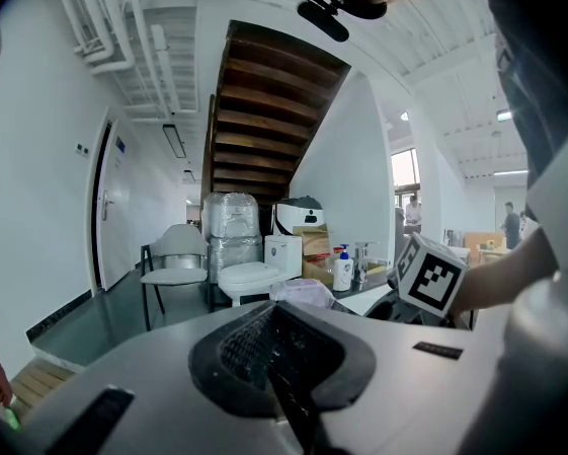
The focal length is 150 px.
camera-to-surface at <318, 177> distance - 1.94 m
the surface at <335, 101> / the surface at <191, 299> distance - 2.84 m
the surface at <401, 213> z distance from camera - 1.65 m
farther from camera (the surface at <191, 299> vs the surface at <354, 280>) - the surface at <191, 299>
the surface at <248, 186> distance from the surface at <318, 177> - 1.16 m
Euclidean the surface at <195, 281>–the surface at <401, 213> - 2.21 m
